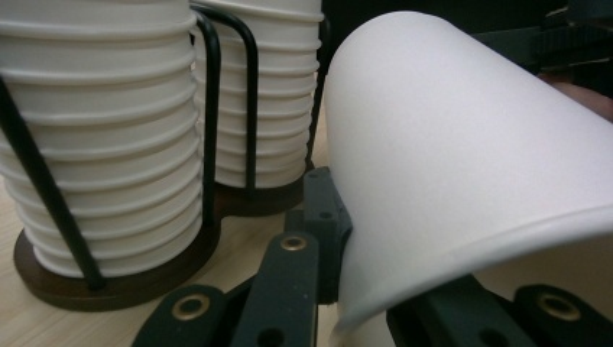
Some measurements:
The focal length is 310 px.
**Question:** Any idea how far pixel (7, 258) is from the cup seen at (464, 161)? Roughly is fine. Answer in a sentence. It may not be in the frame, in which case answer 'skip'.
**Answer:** It's about 23 cm.

